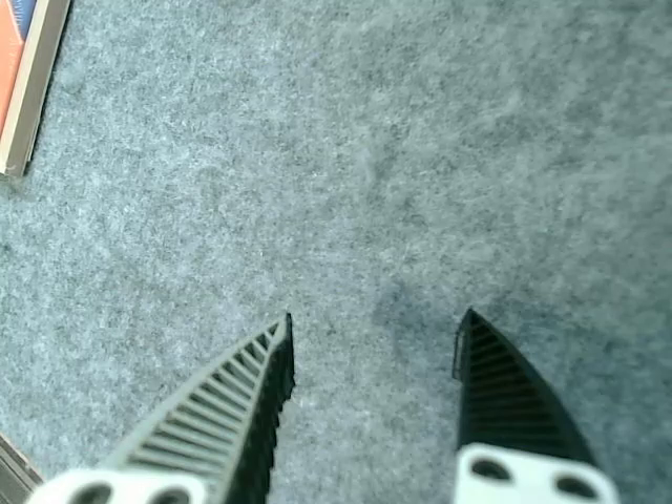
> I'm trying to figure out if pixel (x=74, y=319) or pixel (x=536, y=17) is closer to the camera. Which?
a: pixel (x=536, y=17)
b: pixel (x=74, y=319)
a
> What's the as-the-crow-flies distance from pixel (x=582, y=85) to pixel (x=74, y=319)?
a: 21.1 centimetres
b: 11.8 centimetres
a
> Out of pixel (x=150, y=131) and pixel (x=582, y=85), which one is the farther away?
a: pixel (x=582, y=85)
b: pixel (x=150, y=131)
b
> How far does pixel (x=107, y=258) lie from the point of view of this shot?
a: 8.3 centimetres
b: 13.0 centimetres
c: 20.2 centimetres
c
